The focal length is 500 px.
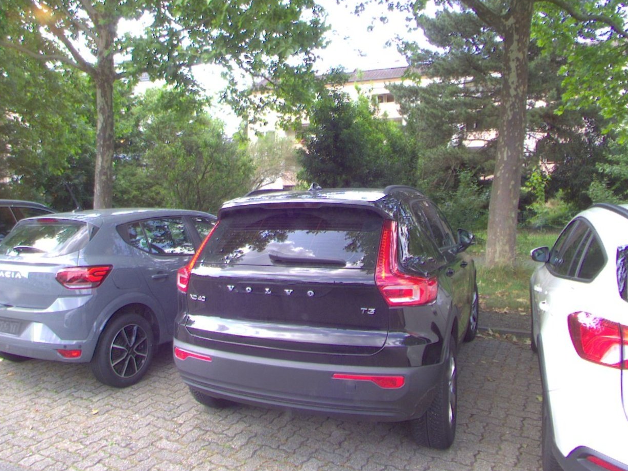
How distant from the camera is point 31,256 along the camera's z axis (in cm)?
400

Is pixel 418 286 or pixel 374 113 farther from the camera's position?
pixel 374 113

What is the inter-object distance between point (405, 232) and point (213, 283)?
1.23m

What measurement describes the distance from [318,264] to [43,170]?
2773 cm

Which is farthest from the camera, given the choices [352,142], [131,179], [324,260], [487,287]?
[131,179]

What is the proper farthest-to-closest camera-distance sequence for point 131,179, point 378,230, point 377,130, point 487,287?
point 131,179 → point 377,130 → point 487,287 → point 378,230

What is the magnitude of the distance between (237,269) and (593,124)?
24901mm

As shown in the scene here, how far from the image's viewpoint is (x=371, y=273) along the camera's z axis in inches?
111

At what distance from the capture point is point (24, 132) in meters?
21.6

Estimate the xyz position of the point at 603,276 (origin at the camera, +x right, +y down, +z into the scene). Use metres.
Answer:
(1.50, 0.20, 2.81)

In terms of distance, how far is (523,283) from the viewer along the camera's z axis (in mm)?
8506

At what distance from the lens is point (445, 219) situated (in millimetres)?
4930

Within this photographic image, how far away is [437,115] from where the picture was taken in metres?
23.7

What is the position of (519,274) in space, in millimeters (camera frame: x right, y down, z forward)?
(3402, 611, 8776)

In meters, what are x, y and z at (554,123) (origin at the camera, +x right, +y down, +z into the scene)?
(11.12, -5.01, 24.48)

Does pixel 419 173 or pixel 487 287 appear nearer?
pixel 487 287

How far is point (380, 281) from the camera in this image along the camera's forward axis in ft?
9.05

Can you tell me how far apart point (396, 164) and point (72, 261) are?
13.5 m

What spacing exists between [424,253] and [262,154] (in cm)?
2913

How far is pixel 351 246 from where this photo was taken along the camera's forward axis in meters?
3.12

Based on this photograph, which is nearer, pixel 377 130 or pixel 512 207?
pixel 512 207

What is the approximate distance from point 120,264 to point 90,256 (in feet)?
0.85

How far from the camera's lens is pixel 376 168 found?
16.5 metres
